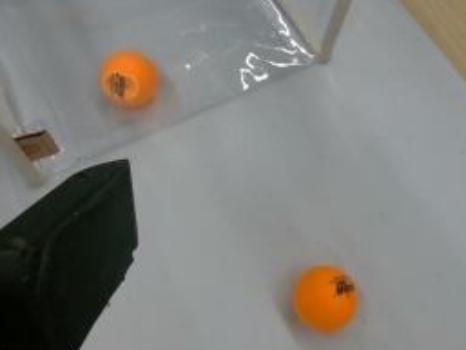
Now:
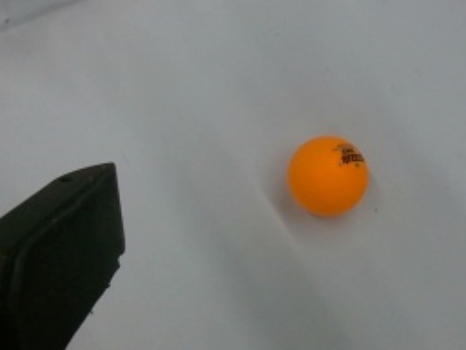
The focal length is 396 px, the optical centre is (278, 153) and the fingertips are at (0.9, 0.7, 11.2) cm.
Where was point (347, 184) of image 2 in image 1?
[340, 311]
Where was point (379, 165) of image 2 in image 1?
[368, 286]
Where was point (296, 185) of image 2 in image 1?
[300, 307]
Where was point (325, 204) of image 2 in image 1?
[323, 325]
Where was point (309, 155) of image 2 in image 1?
[311, 282]
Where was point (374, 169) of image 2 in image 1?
[364, 290]
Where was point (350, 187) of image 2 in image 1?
[343, 314]
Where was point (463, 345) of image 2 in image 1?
out of view
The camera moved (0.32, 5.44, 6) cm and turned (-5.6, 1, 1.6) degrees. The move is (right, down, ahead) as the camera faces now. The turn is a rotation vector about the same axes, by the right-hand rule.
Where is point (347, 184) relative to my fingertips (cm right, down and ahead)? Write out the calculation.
In image 1: (340, 311)
Lens distortion: small
With the camera's turn undone = (340, 311) rotated by (5.6, -1, -1.6) degrees = (335, 266)
Parallax in y = 266 - 184 = 82 px
Pixels from centre = 266 - 153 = 113 px
Depth = (focal length · move down - pixels from centre · move ahead) / parallax = (396 · 5.44 - 113 · 6) / 82 = (2154.24 - 678) / 82 = 1476.24 / 82 = 18.0 cm
Right of the camera = (x - centre x) · depth / focal length = (347 - 278) · 18.0 / 396 = 3.1 cm
Down from the camera = (y - centre y) · depth / focal length = (184 - 153) · 18.0 / 396 = 1.4 cm
From the fingertips = (right, down, depth) - fingertips = (3.1, 1.4, 18.0) - (0.9, 0.7, 11.2) = (2.2, 0.7, 6.8) cm
Is that point where the fingertips would close? no
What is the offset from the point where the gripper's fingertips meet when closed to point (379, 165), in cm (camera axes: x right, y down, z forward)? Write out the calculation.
In image 1: (368, 286)
Lens distortion: small
With the camera's turn undone = (368, 286) rotated by (5.6, -1, -1.6) degrees = (361, 241)
Parallax in y = 241 - 165 = 76 px
Pixels from centre = 241 - 153 = 88 px
Depth = (focal length · move down - pixels from centre · move ahead) / parallax = (396 · 5.44 - 88 · 6) / 76 = (2154.24 - 528) / 76 = 1626.24 / 76 = 21.4 cm
Right of the camera = (x - centre x) · depth / focal length = (379 - 278) · 21.4 / 396 = 5.5 cm
Down from the camera = (y - centre y) · depth / focal length = (165 - 153) · 21.4 / 396 = 0.6 cm
From the fingertips = (right, down, depth) - fingertips = (5.5, 0.6, 21.4) - (0.9, 0.7, 11.2) = (4.6, -0.1, 10.2) cm
Is that point where the fingertips would close? no
